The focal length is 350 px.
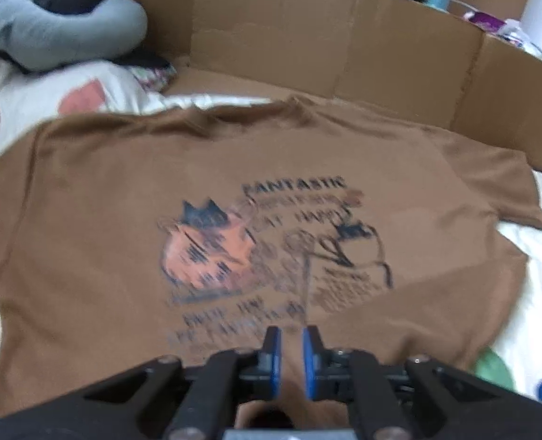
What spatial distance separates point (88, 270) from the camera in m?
0.27

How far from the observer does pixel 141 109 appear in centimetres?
44.9

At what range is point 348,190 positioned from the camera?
0.38 m

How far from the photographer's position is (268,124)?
441 millimetres

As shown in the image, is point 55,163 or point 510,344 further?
point 55,163

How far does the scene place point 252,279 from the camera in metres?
0.29

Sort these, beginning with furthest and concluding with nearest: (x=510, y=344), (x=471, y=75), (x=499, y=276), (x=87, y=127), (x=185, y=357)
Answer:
(x=471, y=75), (x=87, y=127), (x=499, y=276), (x=510, y=344), (x=185, y=357)

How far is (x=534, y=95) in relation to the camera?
1.365 ft

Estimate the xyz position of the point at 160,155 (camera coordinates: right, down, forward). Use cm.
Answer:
(-12.6, -7.5, 38.0)

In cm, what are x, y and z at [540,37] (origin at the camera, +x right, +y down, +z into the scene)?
(56.3, -41.0, 50.2)

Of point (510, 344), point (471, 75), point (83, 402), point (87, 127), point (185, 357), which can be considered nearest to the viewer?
point (83, 402)

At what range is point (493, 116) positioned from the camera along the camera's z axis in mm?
483

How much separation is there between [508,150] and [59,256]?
65.9 cm

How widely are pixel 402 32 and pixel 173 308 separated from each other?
510 millimetres

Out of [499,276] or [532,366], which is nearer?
[532,366]

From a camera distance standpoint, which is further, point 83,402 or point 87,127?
point 87,127

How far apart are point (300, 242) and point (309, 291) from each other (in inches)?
2.09

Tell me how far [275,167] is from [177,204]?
0.12 meters

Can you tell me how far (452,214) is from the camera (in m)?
0.37

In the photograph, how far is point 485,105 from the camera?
0.48 metres

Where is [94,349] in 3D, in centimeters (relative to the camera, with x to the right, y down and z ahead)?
(-13.7, 9.6, 22.9)

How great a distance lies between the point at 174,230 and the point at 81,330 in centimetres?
12.4

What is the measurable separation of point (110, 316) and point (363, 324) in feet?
0.67
